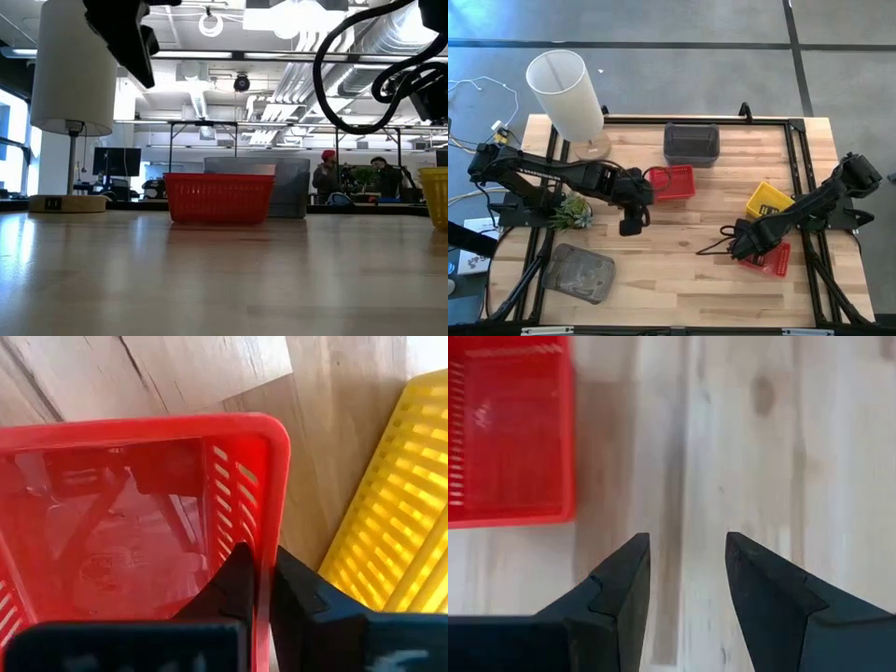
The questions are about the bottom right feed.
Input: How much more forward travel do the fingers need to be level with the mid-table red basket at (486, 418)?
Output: Estimated 17.8 cm.
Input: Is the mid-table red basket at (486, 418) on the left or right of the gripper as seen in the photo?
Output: Left.
